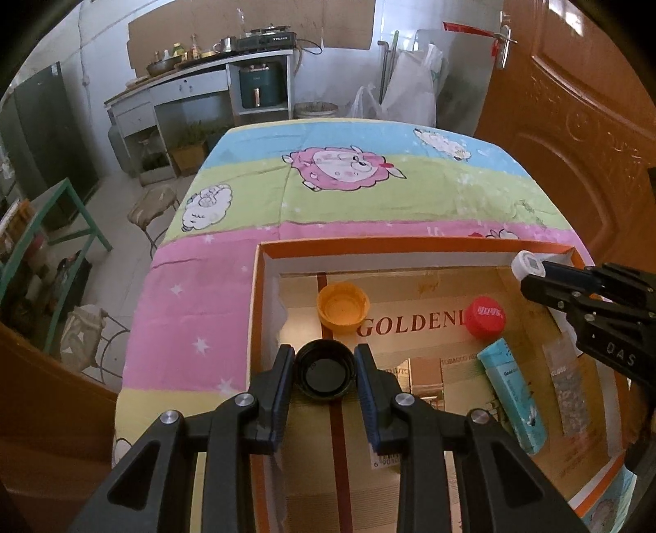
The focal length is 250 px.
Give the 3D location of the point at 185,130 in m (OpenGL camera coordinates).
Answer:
(-0.971, 1.080, -1.294)

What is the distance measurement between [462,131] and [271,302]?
1417 mm

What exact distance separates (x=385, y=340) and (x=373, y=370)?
48 mm

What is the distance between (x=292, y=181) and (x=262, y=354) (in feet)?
0.602

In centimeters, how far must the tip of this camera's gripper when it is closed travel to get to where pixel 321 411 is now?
3.2

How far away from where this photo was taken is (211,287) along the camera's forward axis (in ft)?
0.541

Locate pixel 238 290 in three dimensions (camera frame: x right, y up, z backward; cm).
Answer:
(-5.9, -0.3, -16.4)

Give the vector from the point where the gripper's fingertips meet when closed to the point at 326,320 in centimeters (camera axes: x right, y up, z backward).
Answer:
(0.1, 1.6, -0.9)

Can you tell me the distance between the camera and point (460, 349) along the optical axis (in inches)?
5.46

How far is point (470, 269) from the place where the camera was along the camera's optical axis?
17.6 centimetres

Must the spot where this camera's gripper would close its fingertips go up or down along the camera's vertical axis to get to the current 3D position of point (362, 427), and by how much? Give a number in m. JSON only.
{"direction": "down", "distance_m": 0.036}

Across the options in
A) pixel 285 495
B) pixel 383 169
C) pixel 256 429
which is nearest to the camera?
pixel 256 429

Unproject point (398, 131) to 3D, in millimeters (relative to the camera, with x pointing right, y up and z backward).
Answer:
(115, 247, -333)

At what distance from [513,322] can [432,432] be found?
0.141m

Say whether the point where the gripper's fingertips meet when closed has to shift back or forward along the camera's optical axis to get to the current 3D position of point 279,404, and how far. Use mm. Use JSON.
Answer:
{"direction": "back", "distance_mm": 51}

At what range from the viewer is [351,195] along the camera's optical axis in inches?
8.98

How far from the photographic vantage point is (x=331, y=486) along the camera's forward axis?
95mm

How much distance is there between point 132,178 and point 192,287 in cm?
219.0

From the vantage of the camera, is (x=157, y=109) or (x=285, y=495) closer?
(x=285, y=495)

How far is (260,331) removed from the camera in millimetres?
127

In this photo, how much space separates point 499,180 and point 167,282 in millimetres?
418

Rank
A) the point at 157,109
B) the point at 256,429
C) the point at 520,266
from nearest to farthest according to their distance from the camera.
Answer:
the point at 256,429, the point at 520,266, the point at 157,109

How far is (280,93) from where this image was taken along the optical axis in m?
1.121

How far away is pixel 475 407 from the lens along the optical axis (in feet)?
0.383

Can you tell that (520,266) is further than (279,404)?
Yes

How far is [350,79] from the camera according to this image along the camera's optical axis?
129.3 centimetres
